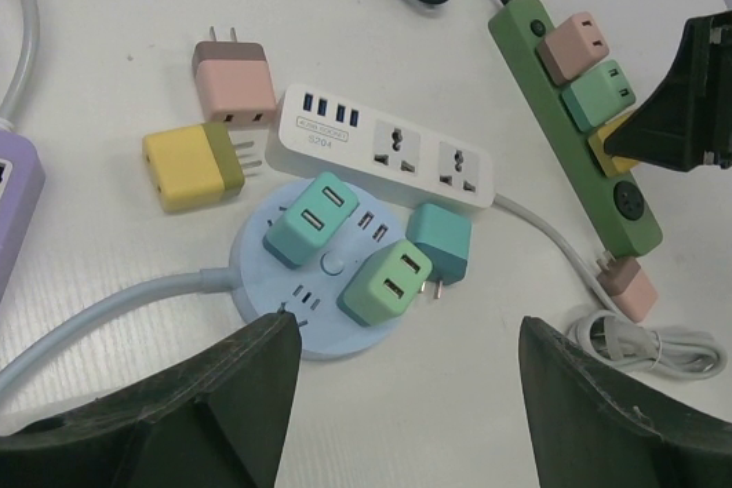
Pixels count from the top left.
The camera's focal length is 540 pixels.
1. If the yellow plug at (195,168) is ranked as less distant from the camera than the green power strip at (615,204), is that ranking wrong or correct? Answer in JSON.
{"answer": "correct"}
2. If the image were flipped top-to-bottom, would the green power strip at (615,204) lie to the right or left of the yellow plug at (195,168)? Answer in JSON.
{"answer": "right"}
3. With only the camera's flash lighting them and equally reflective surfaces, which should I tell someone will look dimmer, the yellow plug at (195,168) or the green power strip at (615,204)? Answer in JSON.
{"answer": "the green power strip"}
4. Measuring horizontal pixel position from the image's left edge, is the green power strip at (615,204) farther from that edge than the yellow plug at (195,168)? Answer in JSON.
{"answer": "yes"}
